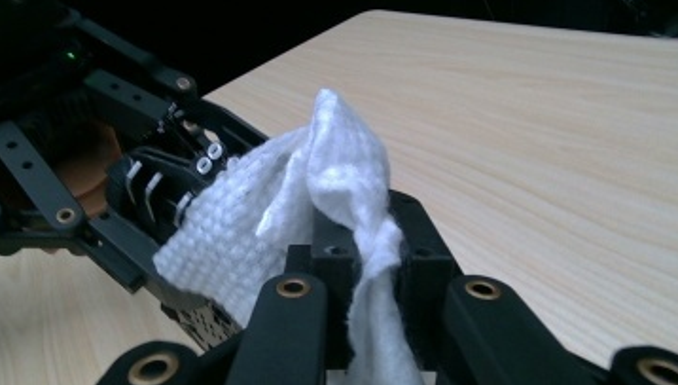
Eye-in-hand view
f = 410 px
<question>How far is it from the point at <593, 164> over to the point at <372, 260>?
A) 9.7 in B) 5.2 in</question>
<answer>A</answer>
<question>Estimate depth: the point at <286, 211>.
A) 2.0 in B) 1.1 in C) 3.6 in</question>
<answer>C</answer>
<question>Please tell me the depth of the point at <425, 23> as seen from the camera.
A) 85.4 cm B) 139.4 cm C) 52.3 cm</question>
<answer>C</answer>
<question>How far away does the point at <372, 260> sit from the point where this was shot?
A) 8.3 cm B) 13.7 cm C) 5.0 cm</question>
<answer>A</answer>
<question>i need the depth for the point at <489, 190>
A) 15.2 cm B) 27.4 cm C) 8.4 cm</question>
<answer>B</answer>
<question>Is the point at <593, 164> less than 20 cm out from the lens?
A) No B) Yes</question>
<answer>A</answer>
